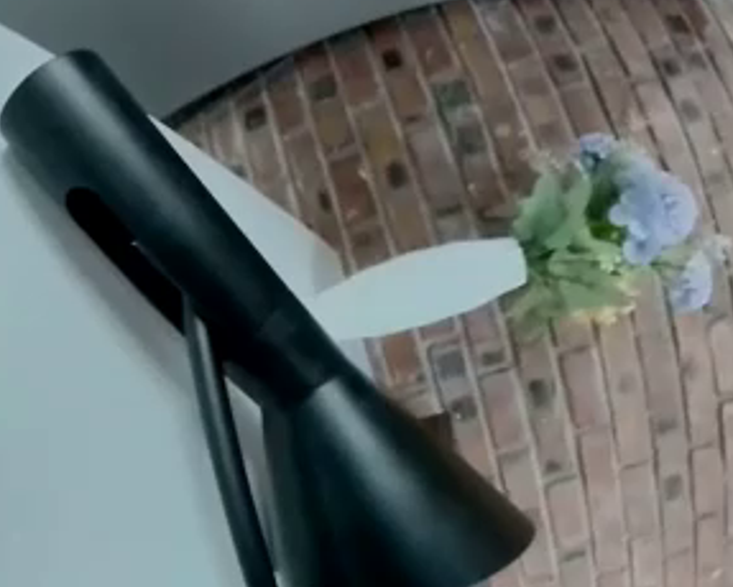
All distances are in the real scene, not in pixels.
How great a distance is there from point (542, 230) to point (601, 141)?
9.3 cm

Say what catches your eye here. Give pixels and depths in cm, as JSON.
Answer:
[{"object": "stem", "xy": [231, 470], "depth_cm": 11.6}]

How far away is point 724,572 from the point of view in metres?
0.373

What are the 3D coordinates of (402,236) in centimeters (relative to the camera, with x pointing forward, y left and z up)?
(54.8, -4.9, 8.0)

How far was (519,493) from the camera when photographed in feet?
1.551

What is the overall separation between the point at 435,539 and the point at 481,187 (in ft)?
1.609

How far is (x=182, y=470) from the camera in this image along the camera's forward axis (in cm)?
13.9

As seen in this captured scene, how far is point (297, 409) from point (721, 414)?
2.033 ft

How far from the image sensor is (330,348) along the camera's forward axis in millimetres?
154

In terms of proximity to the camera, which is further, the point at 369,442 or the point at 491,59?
the point at 491,59

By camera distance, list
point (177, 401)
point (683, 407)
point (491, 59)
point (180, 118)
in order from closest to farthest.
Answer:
point (177, 401) → point (683, 407) → point (491, 59) → point (180, 118)

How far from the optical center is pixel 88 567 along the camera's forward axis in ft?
0.273

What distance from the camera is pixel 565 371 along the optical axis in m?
0.482

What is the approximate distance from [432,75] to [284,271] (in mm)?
408

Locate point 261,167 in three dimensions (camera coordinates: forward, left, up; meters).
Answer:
(0.603, 0.158, 0.197)

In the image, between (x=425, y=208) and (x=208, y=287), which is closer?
(x=208, y=287)

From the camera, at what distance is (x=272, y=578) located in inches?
4.29

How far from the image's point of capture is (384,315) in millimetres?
387
